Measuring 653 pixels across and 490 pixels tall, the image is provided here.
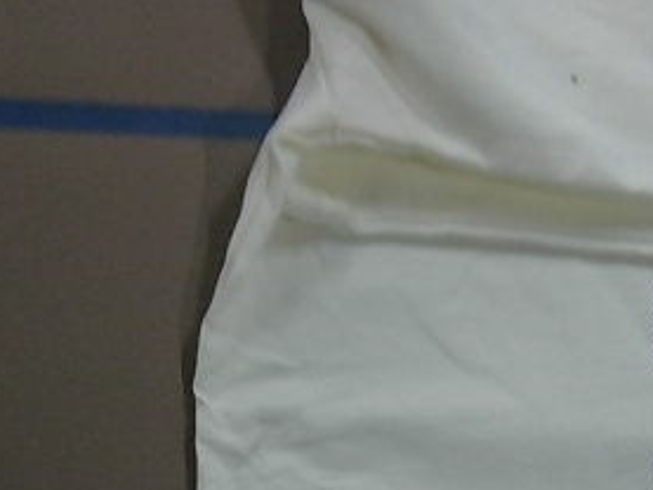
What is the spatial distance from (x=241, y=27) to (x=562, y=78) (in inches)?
4.26

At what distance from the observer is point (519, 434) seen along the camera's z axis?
32.0 cm

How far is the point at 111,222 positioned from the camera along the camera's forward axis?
1.054 feet

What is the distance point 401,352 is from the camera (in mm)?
324

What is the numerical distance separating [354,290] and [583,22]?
134 millimetres

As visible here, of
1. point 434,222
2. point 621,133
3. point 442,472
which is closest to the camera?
point 442,472

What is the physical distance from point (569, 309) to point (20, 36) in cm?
18.6

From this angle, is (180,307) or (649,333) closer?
(180,307)

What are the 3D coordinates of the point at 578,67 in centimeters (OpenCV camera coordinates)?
(8.6, -6.0, 37.7)

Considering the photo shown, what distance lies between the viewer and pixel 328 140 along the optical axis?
0.339 metres

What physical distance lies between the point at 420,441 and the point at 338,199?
0.079m

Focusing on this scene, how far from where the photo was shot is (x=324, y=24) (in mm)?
359

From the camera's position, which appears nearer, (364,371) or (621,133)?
(364,371)

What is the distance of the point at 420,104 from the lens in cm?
35.3

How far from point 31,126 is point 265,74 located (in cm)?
7.4

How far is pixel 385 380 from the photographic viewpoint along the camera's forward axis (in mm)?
321

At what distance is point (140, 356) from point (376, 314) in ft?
0.231

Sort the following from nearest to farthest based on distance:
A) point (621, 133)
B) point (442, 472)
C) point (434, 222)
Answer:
1. point (442, 472)
2. point (434, 222)
3. point (621, 133)

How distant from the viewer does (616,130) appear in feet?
1.209

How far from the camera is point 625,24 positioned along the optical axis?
1.282 feet

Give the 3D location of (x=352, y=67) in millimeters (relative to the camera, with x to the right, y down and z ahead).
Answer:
(8, -56, 350)

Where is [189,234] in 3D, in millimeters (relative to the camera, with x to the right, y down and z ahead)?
(-40, -3, 326)

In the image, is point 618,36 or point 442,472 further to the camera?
point 618,36
